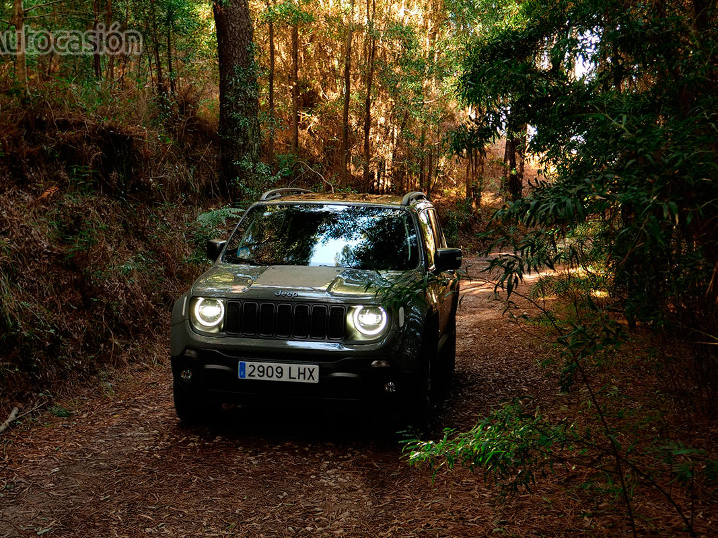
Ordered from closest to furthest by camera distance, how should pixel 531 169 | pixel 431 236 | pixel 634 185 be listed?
pixel 634 185
pixel 431 236
pixel 531 169

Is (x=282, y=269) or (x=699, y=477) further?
(x=282, y=269)

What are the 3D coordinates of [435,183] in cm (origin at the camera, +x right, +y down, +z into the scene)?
(294, -330, 2538)

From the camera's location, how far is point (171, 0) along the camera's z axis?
1351cm

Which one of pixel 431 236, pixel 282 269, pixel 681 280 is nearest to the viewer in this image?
pixel 681 280

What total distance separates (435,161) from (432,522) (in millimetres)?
21687

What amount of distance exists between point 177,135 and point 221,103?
47.1 inches

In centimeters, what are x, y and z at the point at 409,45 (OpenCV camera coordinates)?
(153, -681, 2008)

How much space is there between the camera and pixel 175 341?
542 centimetres

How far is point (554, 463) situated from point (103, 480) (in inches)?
130

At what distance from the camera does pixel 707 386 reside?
210 inches

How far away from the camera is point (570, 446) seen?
5019mm

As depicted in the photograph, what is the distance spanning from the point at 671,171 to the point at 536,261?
73 cm

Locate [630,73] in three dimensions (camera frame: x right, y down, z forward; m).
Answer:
(1.93, -1.39, 4.73)

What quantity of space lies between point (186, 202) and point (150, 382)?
5569mm

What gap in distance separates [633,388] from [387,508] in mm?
3445

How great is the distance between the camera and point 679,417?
18.3 ft

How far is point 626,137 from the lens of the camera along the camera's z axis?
302cm

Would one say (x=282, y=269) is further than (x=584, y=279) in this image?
No

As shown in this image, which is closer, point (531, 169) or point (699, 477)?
point (699, 477)

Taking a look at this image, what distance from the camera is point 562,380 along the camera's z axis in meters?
3.73

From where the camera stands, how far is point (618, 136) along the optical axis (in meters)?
3.32

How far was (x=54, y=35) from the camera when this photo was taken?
12311 mm
